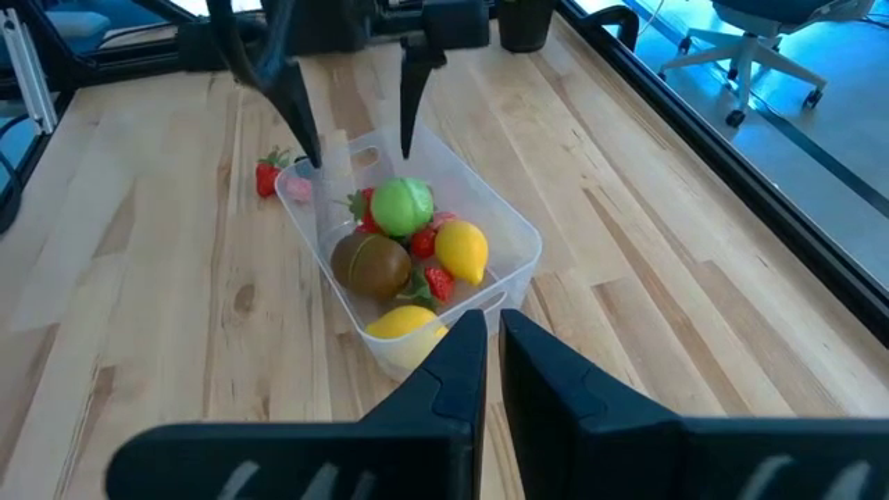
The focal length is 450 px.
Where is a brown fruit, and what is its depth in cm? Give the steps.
Pixel: (368, 259)
Edge pixels: (333, 255), (408, 274)
Size in pixels = sqrt((408 - 333)^2 + (274 - 255)^2) = 77 px
Actual size ≈ 6.4 cm
Distance from the camera = focal length * actual size / size in pixels = 450 * 6.4 / 77 = 37.4 cm
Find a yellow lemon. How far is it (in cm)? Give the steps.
Pixel: (461, 242)
Edge pixels: (437, 238), (486, 260)
Size in pixels = sqrt((486 - 437)^2 + (260 - 238)^2) = 54 px
Actual size ≈ 4.0 cm
Distance from the camera = focal length * actual size / size in pixels = 450 * 4.0 / 54 = 33.3 cm
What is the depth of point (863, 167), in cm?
167.6
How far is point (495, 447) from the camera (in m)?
0.308
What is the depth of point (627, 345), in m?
0.350
